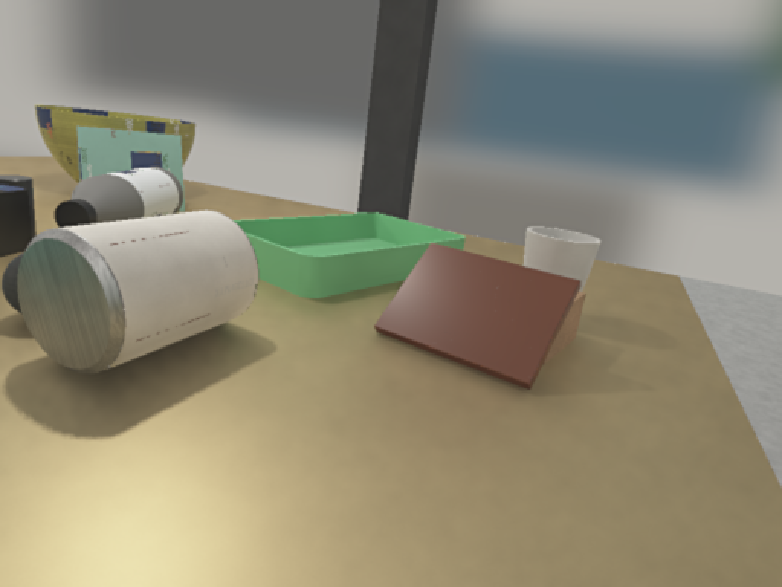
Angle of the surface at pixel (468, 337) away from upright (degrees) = 50
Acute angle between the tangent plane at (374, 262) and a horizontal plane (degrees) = 90
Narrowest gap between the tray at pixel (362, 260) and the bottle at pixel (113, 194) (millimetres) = 82
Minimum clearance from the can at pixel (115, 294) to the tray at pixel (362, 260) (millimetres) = 81
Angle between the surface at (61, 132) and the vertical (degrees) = 12
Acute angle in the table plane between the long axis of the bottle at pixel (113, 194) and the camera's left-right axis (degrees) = 90
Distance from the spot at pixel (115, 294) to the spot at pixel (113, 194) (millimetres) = 293
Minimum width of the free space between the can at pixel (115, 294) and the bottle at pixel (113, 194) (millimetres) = 148
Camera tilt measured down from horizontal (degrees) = 17
